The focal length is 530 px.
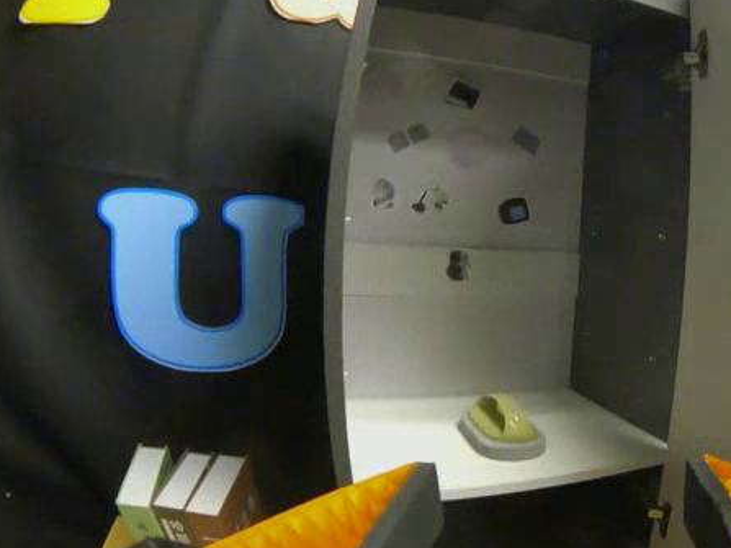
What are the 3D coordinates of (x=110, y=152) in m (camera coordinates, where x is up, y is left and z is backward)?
(0.197, 0.436, -0.770)

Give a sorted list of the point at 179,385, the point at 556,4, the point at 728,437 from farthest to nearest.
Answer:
the point at 179,385
the point at 556,4
the point at 728,437

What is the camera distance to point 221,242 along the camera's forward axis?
0.842 metres

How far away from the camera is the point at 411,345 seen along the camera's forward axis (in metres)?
0.733

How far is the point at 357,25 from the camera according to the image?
399 millimetres

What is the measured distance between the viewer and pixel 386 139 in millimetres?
713

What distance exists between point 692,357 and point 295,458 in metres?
0.714

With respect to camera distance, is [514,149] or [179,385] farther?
[179,385]

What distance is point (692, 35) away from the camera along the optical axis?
1.443 feet

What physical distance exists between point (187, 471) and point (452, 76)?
69.8 cm

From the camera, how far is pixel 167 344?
2.743 ft

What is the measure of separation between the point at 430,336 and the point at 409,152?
0.293 metres

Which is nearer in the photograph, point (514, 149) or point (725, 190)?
point (725, 190)

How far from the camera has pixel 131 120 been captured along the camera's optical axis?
2.530 feet

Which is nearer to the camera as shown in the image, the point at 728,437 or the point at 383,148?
the point at 728,437

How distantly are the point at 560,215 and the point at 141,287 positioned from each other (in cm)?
68.3

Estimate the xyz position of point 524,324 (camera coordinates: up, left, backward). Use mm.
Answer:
(-88, -231, -745)

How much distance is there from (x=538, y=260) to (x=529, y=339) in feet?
0.445

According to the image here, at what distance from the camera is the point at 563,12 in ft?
1.770

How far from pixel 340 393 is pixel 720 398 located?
0.357 meters

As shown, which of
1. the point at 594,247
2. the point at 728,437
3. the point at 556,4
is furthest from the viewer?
the point at 594,247

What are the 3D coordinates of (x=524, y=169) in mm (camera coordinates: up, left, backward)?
(175, -230, -728)

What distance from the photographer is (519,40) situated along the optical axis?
2.310 feet
